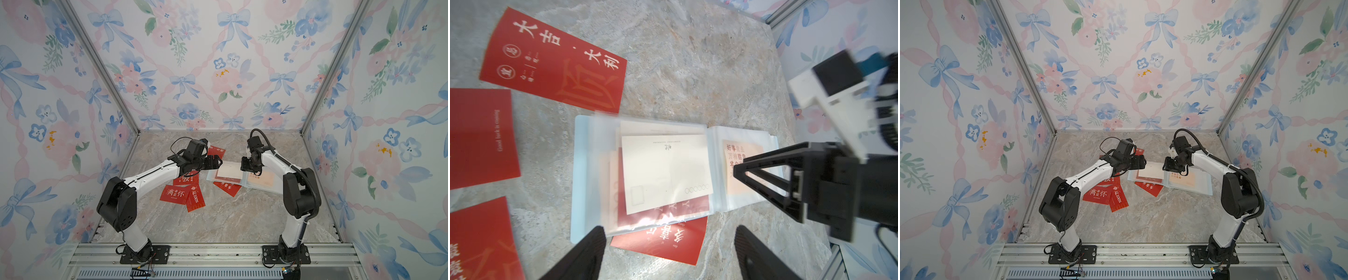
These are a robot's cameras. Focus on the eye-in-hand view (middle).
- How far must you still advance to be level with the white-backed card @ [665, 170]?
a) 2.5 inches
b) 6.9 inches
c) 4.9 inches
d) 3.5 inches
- c) 4.9 inches
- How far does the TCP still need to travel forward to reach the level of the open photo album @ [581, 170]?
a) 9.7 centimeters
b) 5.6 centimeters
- a) 9.7 centimeters
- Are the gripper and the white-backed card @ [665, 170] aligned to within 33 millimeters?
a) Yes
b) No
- b) No
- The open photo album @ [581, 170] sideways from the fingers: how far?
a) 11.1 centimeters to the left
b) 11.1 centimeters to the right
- a) 11.1 centimeters to the left
